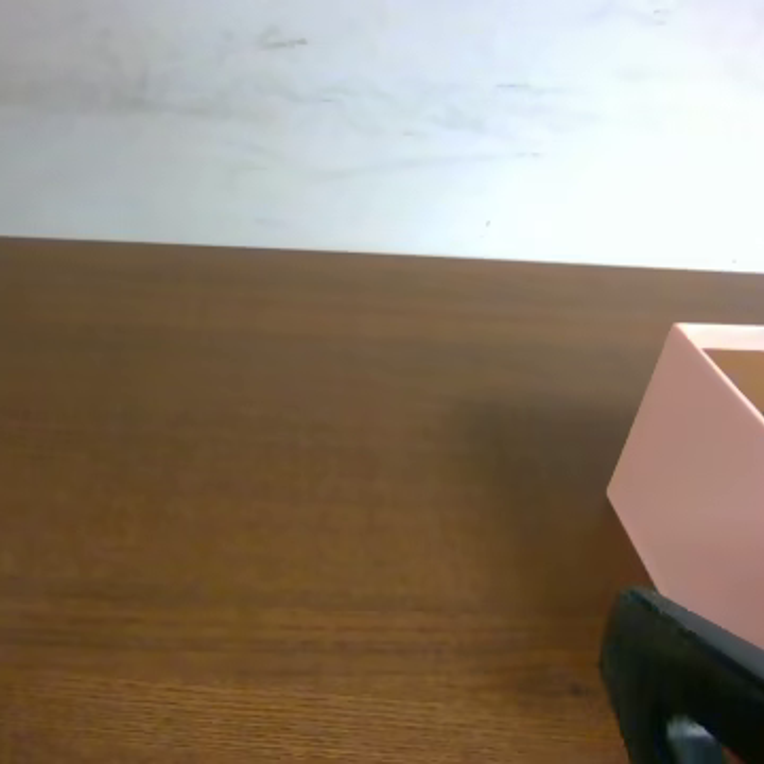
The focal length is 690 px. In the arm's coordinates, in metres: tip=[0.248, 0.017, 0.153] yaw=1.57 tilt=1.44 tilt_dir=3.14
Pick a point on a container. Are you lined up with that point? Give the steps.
Container: at (705, 521)
Spot straight below the gripper: below the image
Offset right in the image: about 0.172 m
Offset up in the image: about 0.139 m
Image right, in the arm's axes = (cos(yaw), sin(yaw)) = (cos(1.57), sin(1.57)) = (0.001, 1.000)
Image up, in the arm's axes = (-sin(yaw), cos(yaw)) = (-1.000, 0.001)
Move = offset right * image right + offset up * image up = 0.172 * (0.001, 1.000) + 0.139 * (-1.000, 0.001) = (-0.139, 0.172) m
New position = tip + move = (0.248, 0.017) + (-0.139, 0.172) = (0.109, 0.189) m
Distance to move = sqrt((-0.139)^2 + 0.172^2) = 0.221 m
Lined up (within 0.02 m)? 0.221 >= 0.02, so no
